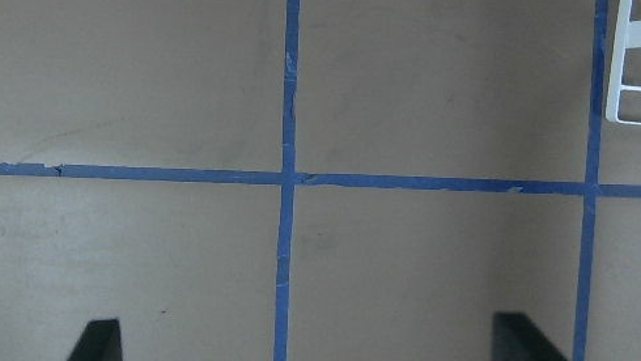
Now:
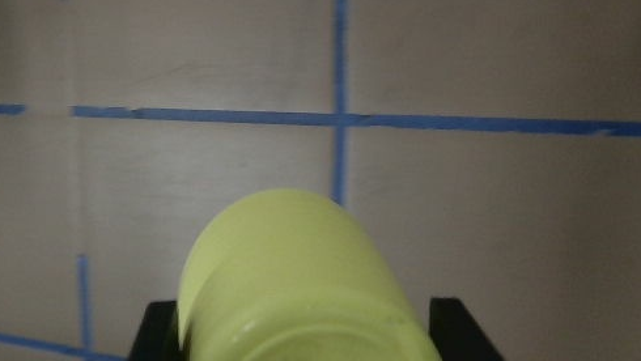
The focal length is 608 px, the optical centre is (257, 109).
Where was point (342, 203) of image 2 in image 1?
[286, 261]
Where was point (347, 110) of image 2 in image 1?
[294, 169]
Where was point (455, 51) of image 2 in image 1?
[397, 116]
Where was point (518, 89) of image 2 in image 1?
[449, 152]
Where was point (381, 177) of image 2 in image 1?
[324, 234]
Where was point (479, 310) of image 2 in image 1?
[411, 357]
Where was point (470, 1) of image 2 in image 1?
[410, 72]
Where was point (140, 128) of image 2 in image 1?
[59, 188]
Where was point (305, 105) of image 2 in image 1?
[251, 163]
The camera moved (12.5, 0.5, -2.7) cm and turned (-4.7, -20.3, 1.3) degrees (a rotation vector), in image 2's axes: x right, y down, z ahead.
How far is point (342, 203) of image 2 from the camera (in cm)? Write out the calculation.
Same point in image 1: (286, 261)
Lens distortion: small
With the camera's turn undone = (286, 261) rotated by (4.7, 20.3, -1.3) degrees = (516, 216)
Shift in x = 516 - 342 = 174 px
Pixels from centre = 516 - 257 = 259 px
Depth = (focal length * move right - pixels from centre * move ahead) / shift = (608 * 12.5 - 259 * (-2.7)) / 174 = (7600 - (-699.3)) / 174 = 8299.3 / 174 = 47.7 cm
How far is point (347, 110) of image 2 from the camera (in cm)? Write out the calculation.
Same point in image 1: (294, 169)
Lens distortion: small
With the camera's turn undone = (294, 169) rotated by (4.7, 20.3, -1.3) degrees = (525, 118)
Shift in x = 525 - 347 = 178 px
Pixels from centre = 525 - 257 = 268 px
Depth = (focal length * move right - pixels from centre * move ahead) / shift = (608 * 12.5 - 268 * (-2.7)) / 178 = (7600 - (-723.6)) / 178 = 8323.6 / 178 = 46.8 cm
